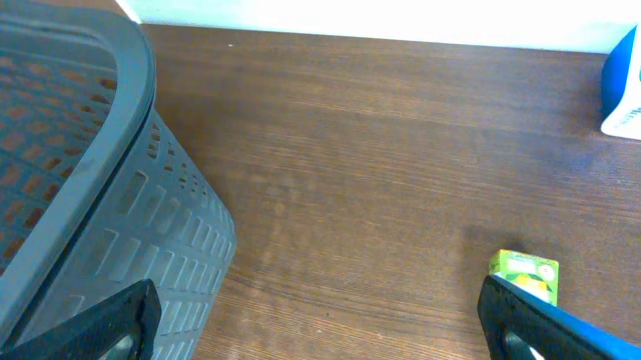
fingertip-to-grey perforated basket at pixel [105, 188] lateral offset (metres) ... 0.097 to the left
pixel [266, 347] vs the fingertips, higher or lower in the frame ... lower
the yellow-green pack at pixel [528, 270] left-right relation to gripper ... right
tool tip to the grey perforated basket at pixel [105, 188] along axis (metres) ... 0.059
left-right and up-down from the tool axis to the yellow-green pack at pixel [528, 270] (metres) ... 0.206 to the right; 0.148 down
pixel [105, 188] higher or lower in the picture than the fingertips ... higher
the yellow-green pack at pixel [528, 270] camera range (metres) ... 0.319
